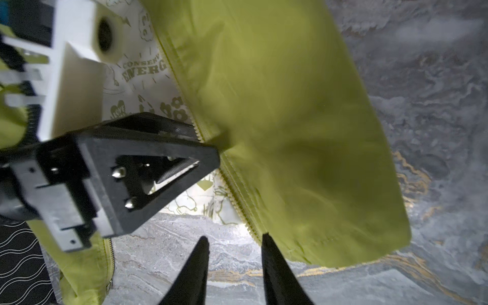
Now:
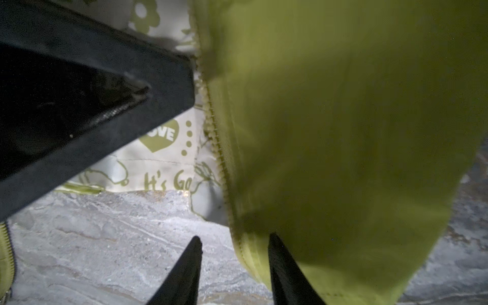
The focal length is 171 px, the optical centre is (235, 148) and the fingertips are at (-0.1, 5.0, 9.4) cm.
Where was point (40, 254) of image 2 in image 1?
[123, 253]
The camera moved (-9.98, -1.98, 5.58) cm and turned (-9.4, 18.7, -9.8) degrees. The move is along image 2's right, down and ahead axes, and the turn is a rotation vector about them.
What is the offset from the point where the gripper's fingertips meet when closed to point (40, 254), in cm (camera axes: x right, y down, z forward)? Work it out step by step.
Same point in image 1: (123, 253)
Lens distortion: small, but non-square pixels can throw off triangulation
Depth ≈ 17.5 cm
Right of the camera ≈ -20.1 cm
Down from the camera ≈ 10.2 cm
From the fingertips = (right, down, depth) - fingertips = (-20.1, 10.2, 17.5) - (-0.1, 5.0, 9.4) = (-20.0, 5.2, 8.1) cm
Between the fingers? no
